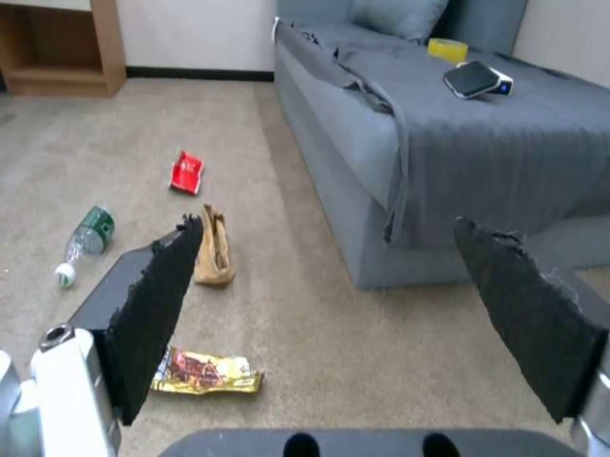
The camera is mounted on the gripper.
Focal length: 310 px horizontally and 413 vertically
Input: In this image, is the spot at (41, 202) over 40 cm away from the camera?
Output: Yes.
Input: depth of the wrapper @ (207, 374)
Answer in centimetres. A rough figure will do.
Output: 51
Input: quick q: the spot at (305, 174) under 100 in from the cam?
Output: Yes.
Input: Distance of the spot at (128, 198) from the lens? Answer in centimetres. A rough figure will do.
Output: 86
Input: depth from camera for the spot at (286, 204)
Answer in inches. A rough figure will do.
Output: 36
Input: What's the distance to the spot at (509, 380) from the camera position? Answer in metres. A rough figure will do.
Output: 0.55
